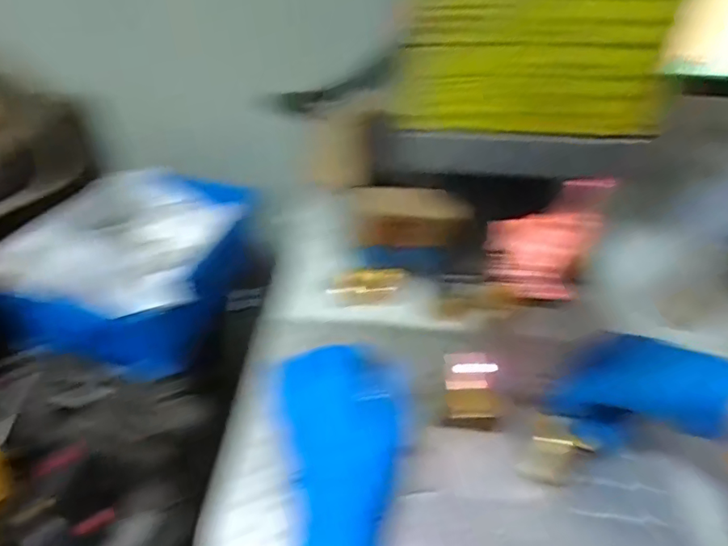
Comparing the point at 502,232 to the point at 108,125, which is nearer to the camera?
the point at 502,232

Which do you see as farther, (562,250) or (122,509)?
(122,509)

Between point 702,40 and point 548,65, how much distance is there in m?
0.95

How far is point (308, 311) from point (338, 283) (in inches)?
1.73

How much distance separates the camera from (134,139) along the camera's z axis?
1.00 m

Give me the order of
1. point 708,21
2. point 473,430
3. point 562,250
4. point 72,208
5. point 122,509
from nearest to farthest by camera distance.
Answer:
point 473,430, point 562,250, point 72,208, point 122,509, point 708,21

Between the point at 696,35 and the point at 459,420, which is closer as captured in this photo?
the point at 459,420

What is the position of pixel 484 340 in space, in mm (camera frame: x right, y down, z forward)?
(120, 68, 543)

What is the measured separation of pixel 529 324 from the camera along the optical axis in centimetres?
55.4

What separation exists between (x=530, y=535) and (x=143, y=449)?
52.1 cm

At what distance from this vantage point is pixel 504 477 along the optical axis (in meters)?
0.42

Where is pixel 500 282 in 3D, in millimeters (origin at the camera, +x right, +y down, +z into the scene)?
(140, 10, 559)

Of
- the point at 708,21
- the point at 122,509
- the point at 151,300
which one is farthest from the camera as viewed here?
the point at 708,21

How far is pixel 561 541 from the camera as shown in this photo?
401mm

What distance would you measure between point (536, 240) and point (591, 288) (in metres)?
0.10

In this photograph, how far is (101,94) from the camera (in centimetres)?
97.1

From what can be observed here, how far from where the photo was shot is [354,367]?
0.42 meters

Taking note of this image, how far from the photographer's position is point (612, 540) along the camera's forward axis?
15.52 inches

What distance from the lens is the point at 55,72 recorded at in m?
0.96

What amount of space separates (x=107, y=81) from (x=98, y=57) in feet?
0.14

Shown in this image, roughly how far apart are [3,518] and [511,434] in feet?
2.09

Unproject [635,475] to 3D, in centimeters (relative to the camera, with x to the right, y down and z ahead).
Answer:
(20.4, 15.3, 41.6)

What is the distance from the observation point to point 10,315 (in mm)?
688
